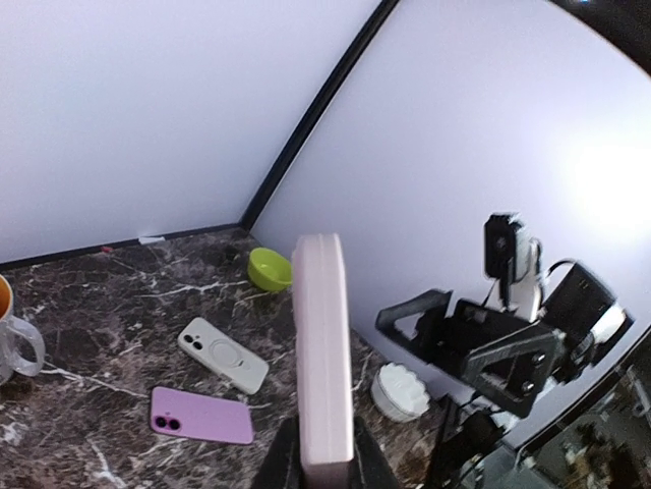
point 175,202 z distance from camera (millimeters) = 701
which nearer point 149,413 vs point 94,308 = point 149,413
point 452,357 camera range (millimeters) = 278
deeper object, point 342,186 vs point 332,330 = point 342,186
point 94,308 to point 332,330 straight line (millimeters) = 512
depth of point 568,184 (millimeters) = 627
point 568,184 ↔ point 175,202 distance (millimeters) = 862
